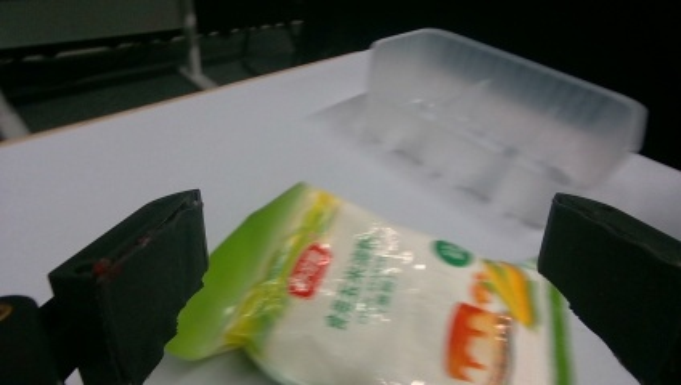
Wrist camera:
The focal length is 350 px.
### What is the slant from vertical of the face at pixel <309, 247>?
83°

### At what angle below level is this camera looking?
41°

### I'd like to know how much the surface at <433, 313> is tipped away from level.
17°

